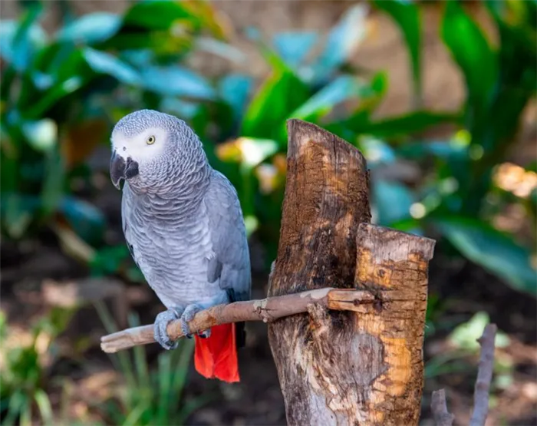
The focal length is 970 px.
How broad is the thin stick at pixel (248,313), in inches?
0.7 inches
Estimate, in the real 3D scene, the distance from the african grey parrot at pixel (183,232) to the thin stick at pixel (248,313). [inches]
6.3 inches
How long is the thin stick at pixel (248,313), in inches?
11.6 inches
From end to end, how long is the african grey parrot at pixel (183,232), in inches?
12.5 inches
